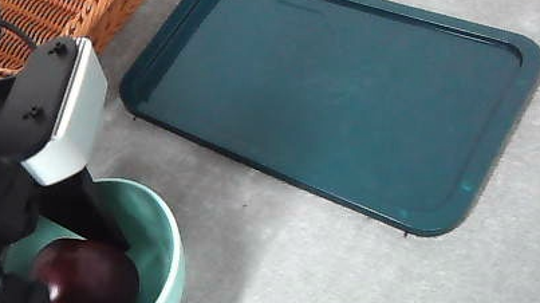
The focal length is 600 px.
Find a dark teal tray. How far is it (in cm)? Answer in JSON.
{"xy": [339, 87], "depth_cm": 43.1}
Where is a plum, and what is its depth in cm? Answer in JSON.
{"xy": [86, 283], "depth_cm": 32.4}
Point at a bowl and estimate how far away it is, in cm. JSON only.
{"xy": [161, 243], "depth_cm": 36.9}
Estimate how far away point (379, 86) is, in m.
0.423
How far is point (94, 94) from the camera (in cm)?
26.1
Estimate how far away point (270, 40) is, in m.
0.466
